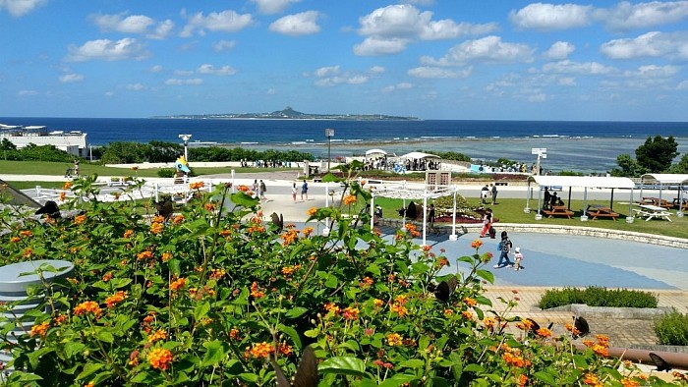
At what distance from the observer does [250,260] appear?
312 centimetres

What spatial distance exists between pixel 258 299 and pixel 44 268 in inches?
44.7

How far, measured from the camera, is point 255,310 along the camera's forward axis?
8.03 feet

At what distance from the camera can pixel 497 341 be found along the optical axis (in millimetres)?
2473

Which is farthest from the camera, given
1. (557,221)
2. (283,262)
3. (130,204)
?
(557,221)

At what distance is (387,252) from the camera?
114 inches

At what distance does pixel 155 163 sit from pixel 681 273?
38.6 m

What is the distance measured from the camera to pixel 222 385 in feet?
5.77

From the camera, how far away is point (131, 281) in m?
2.69

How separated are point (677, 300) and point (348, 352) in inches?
436

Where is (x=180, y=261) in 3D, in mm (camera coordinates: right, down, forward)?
(-937, 391, 2918)

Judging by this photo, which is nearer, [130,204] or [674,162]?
[130,204]

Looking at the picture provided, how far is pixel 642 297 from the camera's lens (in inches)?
385

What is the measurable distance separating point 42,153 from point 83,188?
4058cm

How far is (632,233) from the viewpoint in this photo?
54.6 feet

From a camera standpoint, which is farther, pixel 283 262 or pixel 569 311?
pixel 569 311

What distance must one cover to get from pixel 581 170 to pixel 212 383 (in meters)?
59.7

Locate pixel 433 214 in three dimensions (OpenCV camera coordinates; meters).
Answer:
(3.01, 0.71, 17.05)

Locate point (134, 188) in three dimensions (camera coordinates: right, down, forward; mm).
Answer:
(-1786, -46, 4336)

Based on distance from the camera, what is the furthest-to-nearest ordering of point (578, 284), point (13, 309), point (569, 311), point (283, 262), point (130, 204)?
point (578, 284) > point (569, 311) > point (130, 204) > point (283, 262) > point (13, 309)

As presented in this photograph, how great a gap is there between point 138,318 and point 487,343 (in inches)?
65.7

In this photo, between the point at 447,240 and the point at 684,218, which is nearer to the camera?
the point at 447,240

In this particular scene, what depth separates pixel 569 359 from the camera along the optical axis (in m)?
2.46
